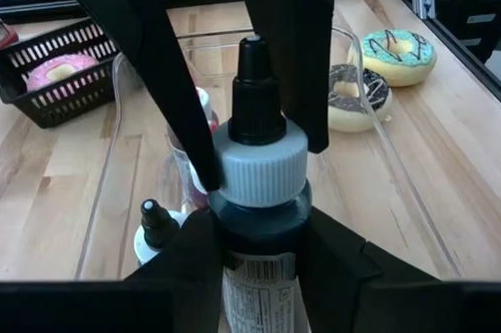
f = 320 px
### Would the centre of the photo get closer to the bottle at (x=162, y=221) if the bottle at (x=162, y=221) were nudged slightly rightward?
yes

### With pixel rows counted downward from the top edge, which has the larger row number, the bottle at (x=162, y=221) or the doughnut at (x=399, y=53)?
the bottle

### If the picture were gradually cropped from its left side, which of the doughnut or the bottle at (x=162, y=221) would survive longer?
the doughnut

### If the camera moved only as far as the bottle at (x=162, y=221) is away, would it still fall short of the doughnut?
yes

### After exchanging the positions of the bottle at (x=162, y=221) and the doughnut, would the camera see the doughnut as the more distant of the two?
no

### To hold on to the doughnut for as long as possible while panning, which way should the camera go, left or right?
right

